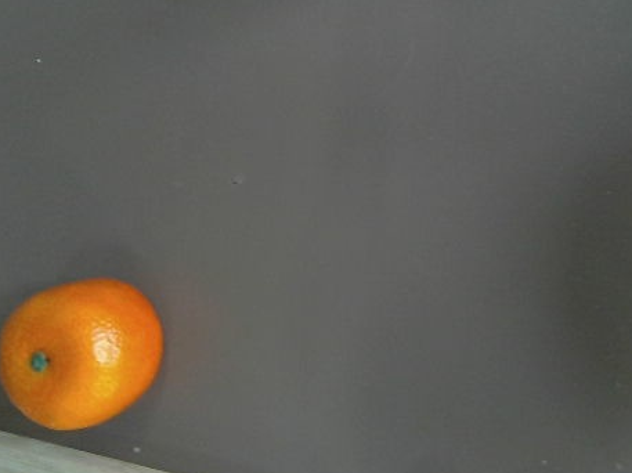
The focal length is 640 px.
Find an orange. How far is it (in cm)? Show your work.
Location: (78, 354)
Endpoints: (58, 285), (103, 420)
Apparent size = √((103 - 58)² + (420 - 285)²) = 142 px
Actual size ≈ 6.9 cm
Depth = focal length · actual size / apparent size = 640 · 6.9 / 142 = 31.1 cm
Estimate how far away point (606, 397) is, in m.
0.288
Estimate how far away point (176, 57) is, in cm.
34.9
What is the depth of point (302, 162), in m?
0.329
